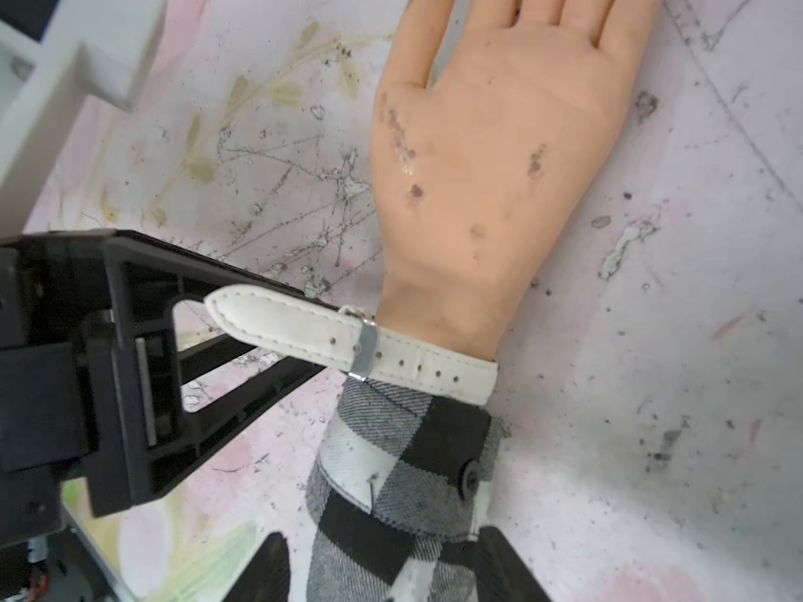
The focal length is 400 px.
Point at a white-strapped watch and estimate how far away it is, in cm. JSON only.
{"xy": [405, 359], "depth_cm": 11.9}
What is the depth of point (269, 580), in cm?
8.0
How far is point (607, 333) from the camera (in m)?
0.147
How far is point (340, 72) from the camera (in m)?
0.215
